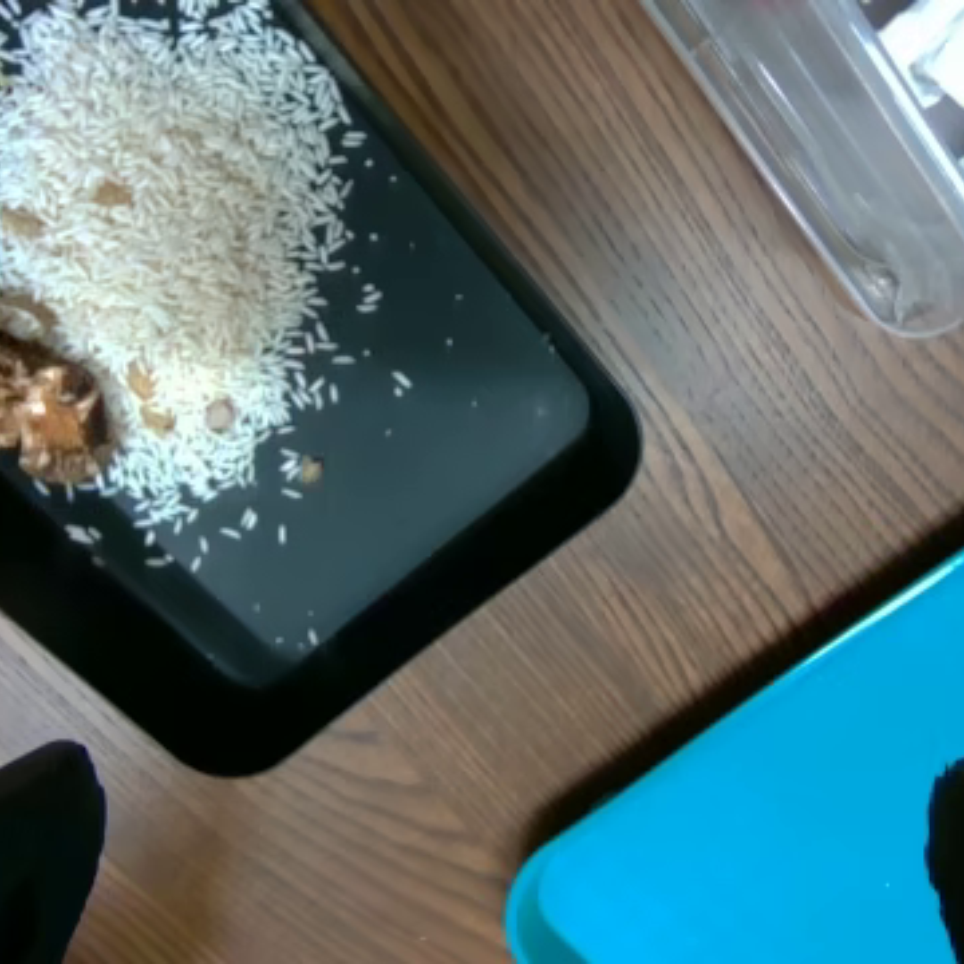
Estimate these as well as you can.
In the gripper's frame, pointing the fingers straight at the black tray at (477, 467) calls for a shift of 0.015 m left and 0.052 m down.
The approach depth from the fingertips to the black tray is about 0.197 m.
